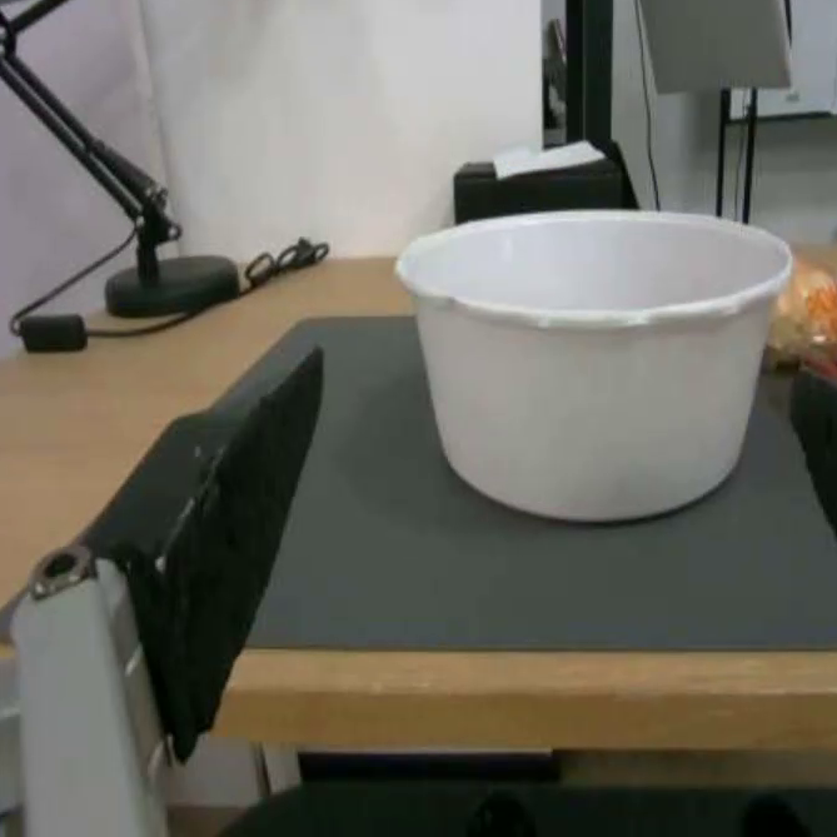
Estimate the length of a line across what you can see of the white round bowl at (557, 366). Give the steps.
Actual span ~ 17.1 cm
Opposite edges: (427, 366), (758, 366)
Span in pixels = 758 - 427 = 331 px
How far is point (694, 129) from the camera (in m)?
2.841
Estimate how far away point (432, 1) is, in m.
0.776
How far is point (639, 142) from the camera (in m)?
2.876
